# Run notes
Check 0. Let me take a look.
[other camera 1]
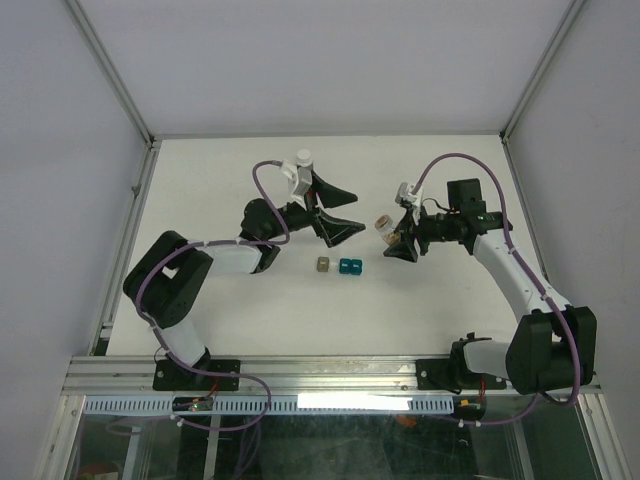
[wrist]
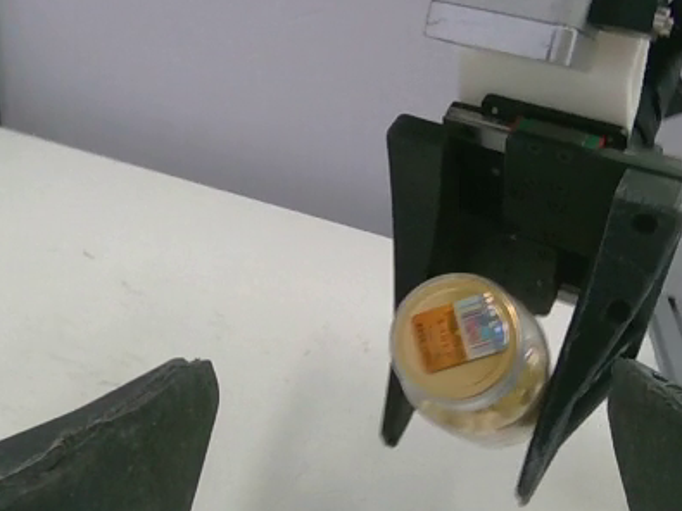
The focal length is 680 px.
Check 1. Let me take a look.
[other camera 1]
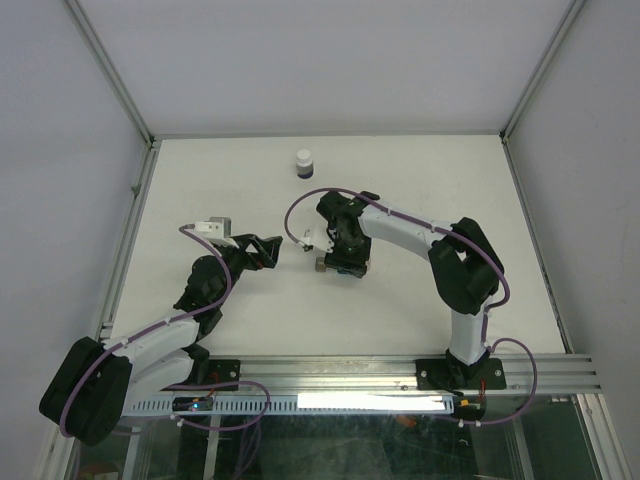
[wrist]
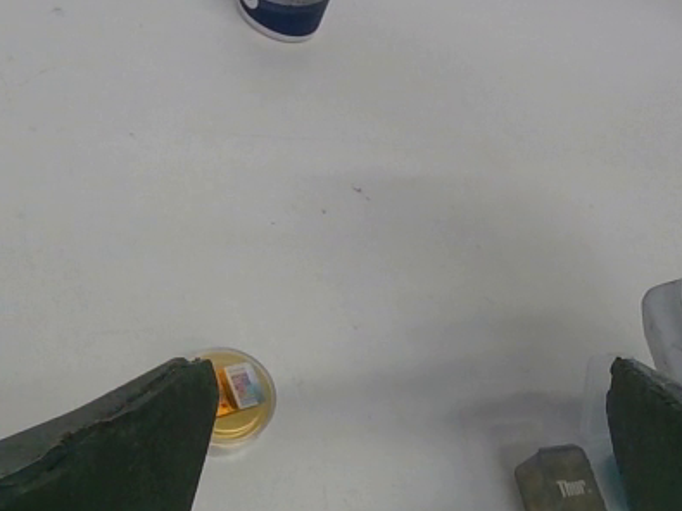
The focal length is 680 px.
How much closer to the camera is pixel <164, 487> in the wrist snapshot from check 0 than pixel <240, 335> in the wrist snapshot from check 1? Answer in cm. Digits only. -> 16.5
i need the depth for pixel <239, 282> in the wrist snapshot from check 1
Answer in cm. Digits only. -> 30.4
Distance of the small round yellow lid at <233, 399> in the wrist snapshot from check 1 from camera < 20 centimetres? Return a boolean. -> false
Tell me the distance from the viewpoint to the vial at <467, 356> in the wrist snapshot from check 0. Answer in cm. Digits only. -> 19.2
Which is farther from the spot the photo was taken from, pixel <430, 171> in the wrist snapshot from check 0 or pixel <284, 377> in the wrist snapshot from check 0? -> pixel <284, 377> in the wrist snapshot from check 0
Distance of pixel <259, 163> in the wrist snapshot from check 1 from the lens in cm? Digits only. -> 35.0
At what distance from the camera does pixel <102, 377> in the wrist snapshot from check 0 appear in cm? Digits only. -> 45.6
